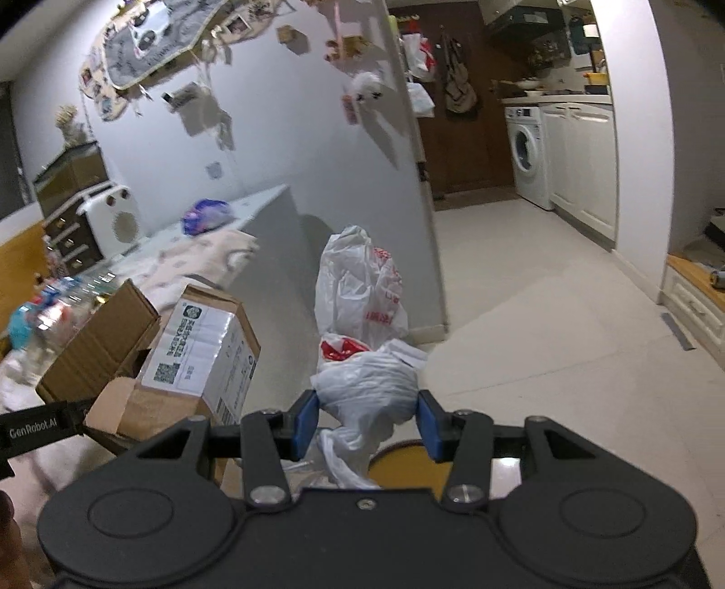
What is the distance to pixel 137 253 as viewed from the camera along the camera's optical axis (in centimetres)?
84.9

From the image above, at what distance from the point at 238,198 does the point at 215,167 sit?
0.15 metres

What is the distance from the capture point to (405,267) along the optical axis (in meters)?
1.22

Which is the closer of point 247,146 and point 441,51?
point 247,146

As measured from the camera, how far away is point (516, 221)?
2278mm

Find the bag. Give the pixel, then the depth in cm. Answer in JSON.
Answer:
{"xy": [367, 389], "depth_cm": 13.0}

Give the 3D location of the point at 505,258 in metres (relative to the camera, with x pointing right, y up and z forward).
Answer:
(0.788, 0.325, 1.839)

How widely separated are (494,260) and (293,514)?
6.467 feet

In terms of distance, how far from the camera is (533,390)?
1030 millimetres

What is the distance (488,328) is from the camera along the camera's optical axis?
1.36 metres

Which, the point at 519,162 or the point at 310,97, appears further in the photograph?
the point at 519,162

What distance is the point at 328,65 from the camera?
0.83 m

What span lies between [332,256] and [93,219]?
1.05 m

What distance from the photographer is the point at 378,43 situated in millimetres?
789

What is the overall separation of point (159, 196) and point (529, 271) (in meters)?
1.78

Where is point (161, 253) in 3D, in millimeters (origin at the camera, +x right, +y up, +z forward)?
(-432, 125, 596)

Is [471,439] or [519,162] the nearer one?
[471,439]

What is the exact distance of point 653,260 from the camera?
1.13 meters
